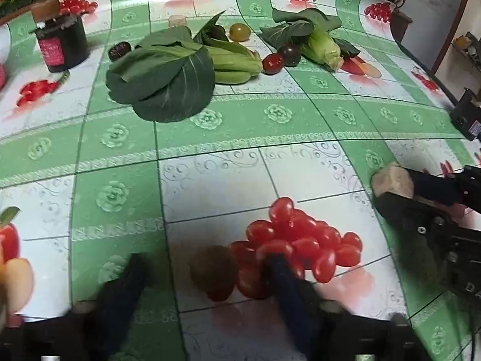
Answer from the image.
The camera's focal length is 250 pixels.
Please say whether the small dark brown round fruit at pixel (213, 264) is too wide for gripper fingers that open to 4 cm.
A: Yes
B: No
-> B: No
The dark jar at pixel (61, 36) stays where it is. Does the small dark brown round fruit at pixel (213, 264) need to move up or down in the image to get there?
A: down
B: up
-> B: up
Left or right: which way does the dark jar at pixel (61, 36) travel to reach the small dark brown round fruit at pixel (213, 264) in this shot?
A: right
B: left
-> A: right
